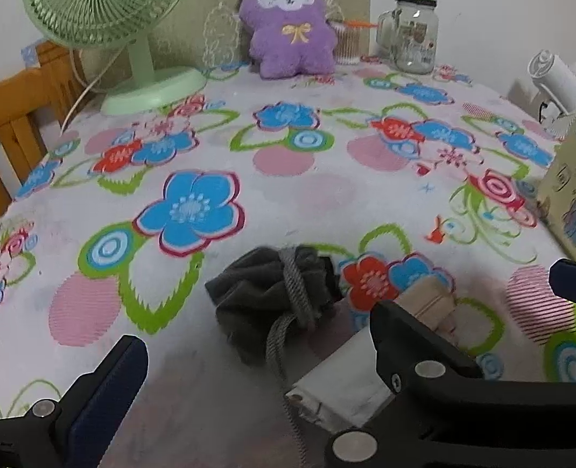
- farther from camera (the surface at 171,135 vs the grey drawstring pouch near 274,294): the surface at 171,135
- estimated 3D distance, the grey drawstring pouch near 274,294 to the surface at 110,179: 22.8 centimeters
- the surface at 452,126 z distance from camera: 33.8 centimeters
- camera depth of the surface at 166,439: 12.1 centimeters
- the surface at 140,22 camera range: 31.6 centimeters
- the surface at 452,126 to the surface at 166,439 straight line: 39.4 centimeters
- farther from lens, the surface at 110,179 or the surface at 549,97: the surface at 549,97
